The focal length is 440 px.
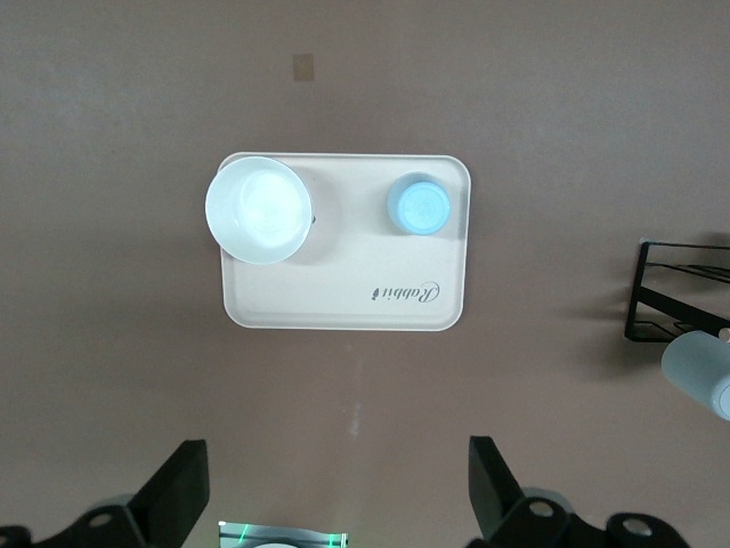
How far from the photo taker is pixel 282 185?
523 mm

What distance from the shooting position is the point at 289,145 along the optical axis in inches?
20.89

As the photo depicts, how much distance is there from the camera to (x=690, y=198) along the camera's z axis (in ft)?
1.774

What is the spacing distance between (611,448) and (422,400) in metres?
0.281

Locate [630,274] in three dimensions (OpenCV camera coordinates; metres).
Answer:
(0.336, -0.006, 0.564)

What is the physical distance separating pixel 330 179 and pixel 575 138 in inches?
11.75

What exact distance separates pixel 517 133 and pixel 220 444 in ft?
1.880

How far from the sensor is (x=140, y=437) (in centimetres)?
62.5

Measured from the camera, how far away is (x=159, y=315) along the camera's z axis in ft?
1.909

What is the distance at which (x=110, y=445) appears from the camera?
628 millimetres

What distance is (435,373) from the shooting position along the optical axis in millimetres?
598

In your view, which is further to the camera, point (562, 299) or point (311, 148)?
point (562, 299)

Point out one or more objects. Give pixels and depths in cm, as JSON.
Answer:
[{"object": "bowl", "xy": [260, 210], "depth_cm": 53.4}, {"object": "tray", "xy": [342, 304], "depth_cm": 57.5}]

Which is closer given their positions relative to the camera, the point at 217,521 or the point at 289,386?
the point at 289,386

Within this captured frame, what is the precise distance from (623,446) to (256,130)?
653 millimetres

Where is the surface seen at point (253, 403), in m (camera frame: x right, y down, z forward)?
(-0.159, 0.172, 0.611)

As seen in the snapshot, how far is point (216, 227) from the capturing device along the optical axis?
19.69 inches

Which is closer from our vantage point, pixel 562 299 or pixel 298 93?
pixel 298 93
